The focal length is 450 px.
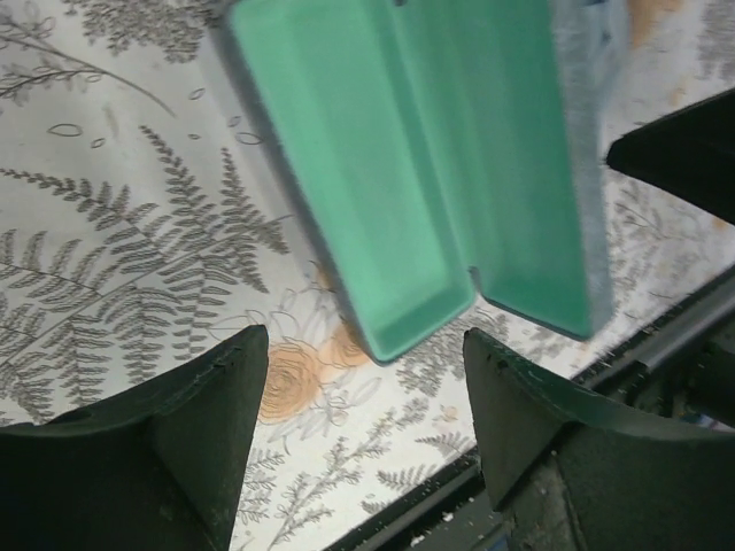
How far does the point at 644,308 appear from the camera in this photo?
0.362 m

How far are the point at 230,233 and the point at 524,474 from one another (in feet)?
0.448

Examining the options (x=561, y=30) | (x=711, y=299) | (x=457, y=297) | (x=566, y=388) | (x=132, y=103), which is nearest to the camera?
(x=566, y=388)

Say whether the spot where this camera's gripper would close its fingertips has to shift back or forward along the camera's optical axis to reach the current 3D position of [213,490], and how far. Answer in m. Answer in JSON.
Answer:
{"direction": "back", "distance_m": 0.050}

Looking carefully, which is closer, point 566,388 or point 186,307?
point 566,388

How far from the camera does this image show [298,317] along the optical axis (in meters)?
0.204

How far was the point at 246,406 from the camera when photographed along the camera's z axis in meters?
0.124

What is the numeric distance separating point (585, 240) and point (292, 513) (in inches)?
7.65

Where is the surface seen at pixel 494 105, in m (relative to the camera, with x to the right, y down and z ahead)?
(0.047, -0.065, 0.167)

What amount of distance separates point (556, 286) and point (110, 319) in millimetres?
175

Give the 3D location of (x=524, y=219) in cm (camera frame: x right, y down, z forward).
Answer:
(6.4, -2.5, 18.4)

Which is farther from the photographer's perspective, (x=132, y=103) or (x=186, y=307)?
(x=186, y=307)

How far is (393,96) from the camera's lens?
198 mm

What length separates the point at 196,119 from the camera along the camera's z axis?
16.2cm

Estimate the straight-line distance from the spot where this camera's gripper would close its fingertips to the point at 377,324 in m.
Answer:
0.071

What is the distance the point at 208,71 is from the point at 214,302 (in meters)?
0.087

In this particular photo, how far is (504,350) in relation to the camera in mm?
119

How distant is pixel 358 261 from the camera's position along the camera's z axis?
0.696ft

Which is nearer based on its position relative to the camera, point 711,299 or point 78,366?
point 78,366

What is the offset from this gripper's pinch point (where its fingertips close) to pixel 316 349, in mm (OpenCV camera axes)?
(-23, 14, 64)

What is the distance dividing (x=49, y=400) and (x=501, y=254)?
0.630 feet

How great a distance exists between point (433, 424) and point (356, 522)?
72mm

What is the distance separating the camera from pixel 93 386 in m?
0.168

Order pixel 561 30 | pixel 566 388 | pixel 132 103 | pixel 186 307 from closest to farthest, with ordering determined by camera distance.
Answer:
1. pixel 566 388
2. pixel 561 30
3. pixel 132 103
4. pixel 186 307

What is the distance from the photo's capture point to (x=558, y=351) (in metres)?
0.316

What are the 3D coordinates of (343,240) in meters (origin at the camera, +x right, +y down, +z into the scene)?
(-0.012, -0.018, 0.206)

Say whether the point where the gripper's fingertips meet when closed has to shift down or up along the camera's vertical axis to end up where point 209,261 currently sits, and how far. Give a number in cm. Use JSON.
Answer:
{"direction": "up", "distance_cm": 2.7}
